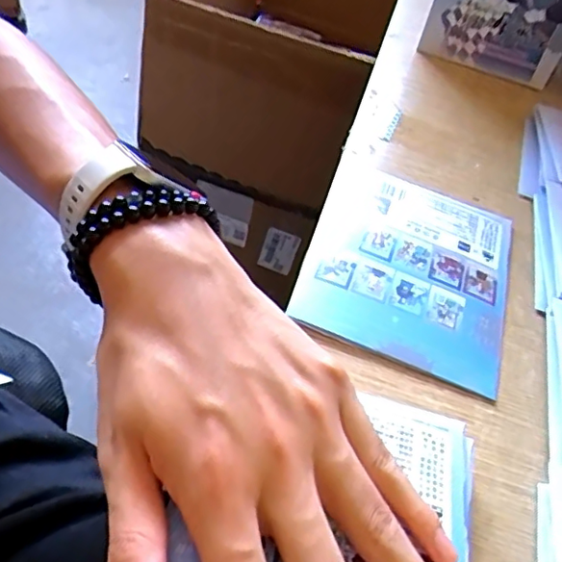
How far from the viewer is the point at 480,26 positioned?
471 mm

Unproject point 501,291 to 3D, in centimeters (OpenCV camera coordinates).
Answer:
(12.4, 0.6, 32.9)

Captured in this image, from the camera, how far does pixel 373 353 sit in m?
0.28

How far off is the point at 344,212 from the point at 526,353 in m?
0.13

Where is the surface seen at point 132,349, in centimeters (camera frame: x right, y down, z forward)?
(-5.3, 2.5, 20.9)

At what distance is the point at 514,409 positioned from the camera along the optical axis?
27.8cm

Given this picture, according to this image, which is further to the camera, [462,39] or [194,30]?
[194,30]

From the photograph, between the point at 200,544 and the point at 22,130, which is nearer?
the point at 200,544

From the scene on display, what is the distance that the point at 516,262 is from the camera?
348 mm

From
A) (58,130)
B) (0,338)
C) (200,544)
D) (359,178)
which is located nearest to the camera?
(200,544)

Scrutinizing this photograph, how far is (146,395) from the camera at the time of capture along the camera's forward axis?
198 millimetres

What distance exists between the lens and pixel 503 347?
300mm

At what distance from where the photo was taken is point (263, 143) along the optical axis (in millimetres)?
692

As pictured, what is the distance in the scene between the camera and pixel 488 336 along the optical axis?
30.2 centimetres

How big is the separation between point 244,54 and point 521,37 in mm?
275

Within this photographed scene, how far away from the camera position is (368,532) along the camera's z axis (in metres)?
0.19

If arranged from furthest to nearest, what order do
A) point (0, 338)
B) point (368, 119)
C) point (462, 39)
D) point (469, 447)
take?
point (0, 338), point (462, 39), point (368, 119), point (469, 447)

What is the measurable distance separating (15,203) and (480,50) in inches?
41.96

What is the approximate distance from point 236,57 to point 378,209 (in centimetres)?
34.4

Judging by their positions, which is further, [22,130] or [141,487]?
[22,130]

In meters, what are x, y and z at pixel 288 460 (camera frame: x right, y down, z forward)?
(0.002, 0.059, 0.193)

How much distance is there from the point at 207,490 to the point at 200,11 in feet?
1.69

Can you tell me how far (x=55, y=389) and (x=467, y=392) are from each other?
0.42 metres
